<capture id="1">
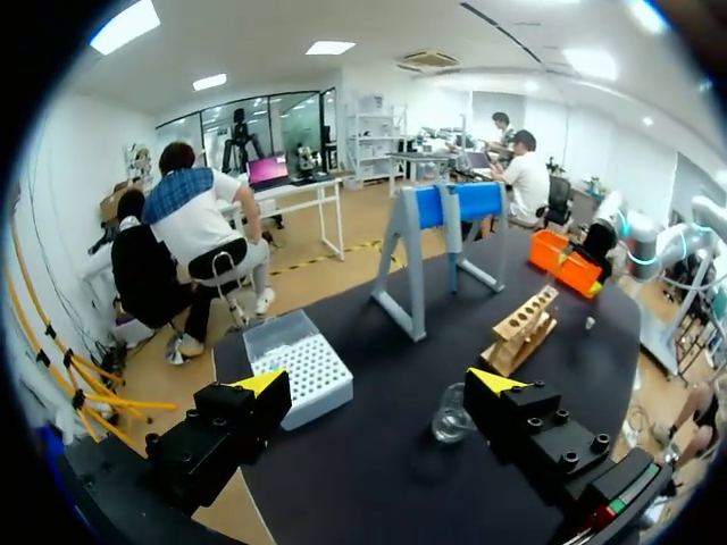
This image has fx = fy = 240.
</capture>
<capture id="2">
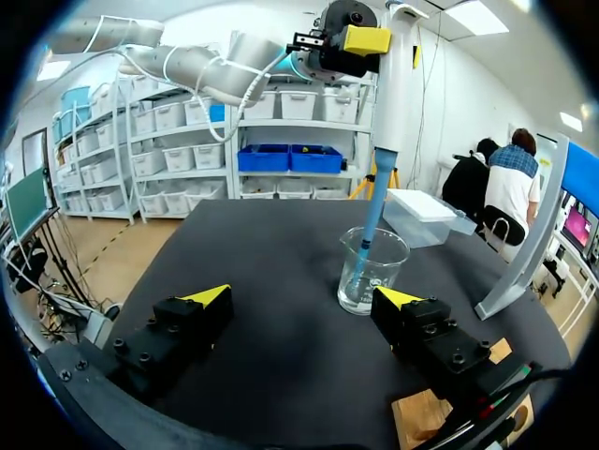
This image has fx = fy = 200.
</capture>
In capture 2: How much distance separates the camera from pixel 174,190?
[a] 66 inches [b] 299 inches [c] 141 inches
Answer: [a]
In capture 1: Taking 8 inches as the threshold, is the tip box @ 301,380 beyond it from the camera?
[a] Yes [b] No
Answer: [a]
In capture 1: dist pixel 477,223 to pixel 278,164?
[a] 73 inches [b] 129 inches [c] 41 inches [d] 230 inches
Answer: [a]
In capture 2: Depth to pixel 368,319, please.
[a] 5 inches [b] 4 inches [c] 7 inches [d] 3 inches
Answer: [c]
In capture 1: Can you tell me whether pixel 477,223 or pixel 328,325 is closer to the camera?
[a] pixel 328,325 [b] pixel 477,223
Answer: [a]
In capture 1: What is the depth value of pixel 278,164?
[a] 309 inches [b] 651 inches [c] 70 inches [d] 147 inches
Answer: [c]
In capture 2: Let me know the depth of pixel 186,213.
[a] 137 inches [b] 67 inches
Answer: [b]
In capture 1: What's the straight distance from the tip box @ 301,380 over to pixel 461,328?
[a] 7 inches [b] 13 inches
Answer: [b]
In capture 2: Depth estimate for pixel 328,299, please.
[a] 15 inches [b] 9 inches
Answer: [b]
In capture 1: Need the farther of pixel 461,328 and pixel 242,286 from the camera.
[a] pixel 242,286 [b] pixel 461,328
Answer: [a]
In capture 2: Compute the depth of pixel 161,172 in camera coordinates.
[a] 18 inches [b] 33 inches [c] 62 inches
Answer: [c]
